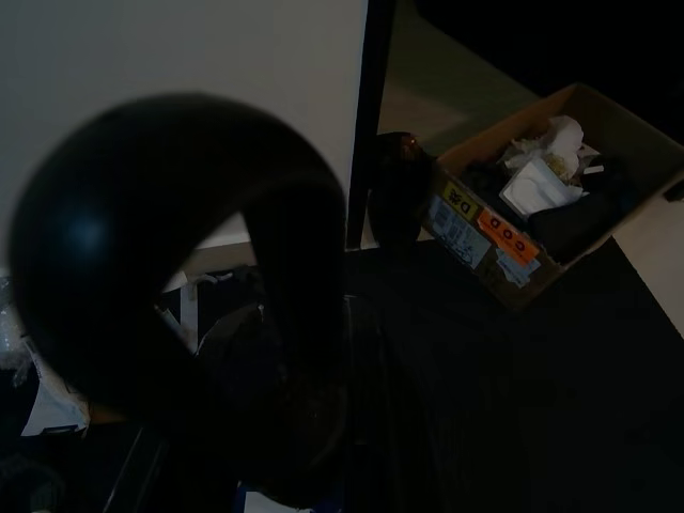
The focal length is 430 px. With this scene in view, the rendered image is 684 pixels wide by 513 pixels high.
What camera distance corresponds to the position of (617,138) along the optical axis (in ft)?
2.795

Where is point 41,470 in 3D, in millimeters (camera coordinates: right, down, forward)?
(-389, 284, 562)

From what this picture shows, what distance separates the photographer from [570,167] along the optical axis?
78.5cm

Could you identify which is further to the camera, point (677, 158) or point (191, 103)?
point (677, 158)

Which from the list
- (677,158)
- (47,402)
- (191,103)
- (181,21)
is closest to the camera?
(191,103)

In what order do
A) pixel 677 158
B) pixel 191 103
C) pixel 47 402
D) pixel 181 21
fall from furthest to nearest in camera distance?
pixel 677 158 → pixel 47 402 → pixel 181 21 → pixel 191 103

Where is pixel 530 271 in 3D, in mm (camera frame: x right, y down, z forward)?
(296, 31, 671)

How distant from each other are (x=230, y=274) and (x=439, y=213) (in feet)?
1.278

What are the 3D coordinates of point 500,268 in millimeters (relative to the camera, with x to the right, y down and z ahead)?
(267, 28, 719)

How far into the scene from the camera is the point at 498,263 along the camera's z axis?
28.26 inches

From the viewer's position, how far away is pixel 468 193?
27.31 inches

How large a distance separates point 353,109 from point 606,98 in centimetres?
58.5

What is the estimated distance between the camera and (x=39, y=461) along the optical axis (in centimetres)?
57.6

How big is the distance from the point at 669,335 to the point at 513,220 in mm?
351

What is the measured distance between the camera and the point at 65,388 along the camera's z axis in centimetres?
62.0

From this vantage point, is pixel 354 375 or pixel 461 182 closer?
pixel 354 375

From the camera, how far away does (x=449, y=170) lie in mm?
764

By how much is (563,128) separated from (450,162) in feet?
0.790

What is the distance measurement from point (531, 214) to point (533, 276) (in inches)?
4.16

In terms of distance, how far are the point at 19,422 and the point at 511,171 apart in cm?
86.4

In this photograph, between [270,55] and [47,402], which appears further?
[47,402]

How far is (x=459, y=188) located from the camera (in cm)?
70.6

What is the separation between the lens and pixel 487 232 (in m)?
0.701
